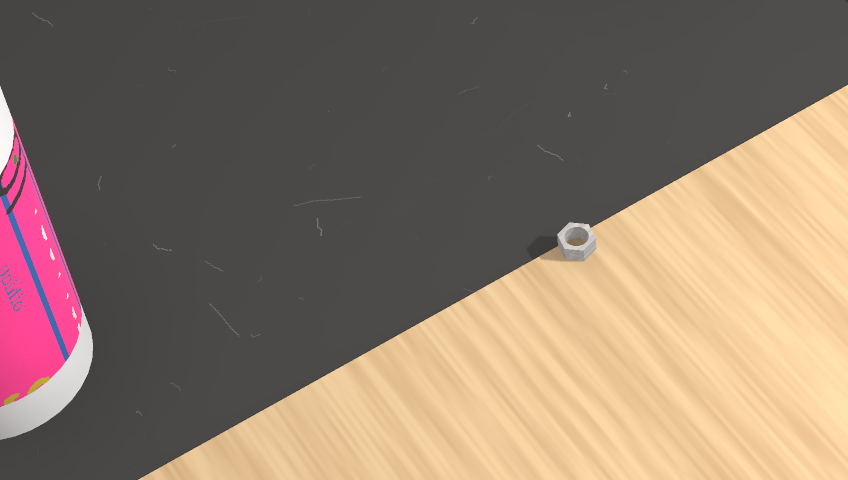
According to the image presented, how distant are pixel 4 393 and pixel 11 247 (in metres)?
0.052

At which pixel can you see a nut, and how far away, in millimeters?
(576, 233), 603 millimeters

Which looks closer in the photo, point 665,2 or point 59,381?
point 59,381

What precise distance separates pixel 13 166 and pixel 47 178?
0.115m

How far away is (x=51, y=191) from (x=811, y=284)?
22.7 cm

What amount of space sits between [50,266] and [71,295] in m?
0.021

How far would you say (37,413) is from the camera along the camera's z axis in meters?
0.579

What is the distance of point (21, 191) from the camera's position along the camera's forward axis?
0.531 m

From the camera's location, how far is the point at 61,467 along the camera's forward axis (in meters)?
0.574

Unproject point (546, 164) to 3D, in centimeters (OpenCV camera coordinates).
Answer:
(3.6, -2.2, 62.4)

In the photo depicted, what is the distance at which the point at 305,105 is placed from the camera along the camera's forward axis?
648 millimetres

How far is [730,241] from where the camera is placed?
59.8 cm

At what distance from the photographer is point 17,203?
53.0cm

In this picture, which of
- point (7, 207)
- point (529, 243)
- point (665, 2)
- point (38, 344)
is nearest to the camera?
point (7, 207)

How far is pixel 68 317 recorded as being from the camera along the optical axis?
1.879ft

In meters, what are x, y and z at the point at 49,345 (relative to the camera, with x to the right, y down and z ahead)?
(-0.101, 0.028, 0.566)

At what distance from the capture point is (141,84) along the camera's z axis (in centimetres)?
66.0
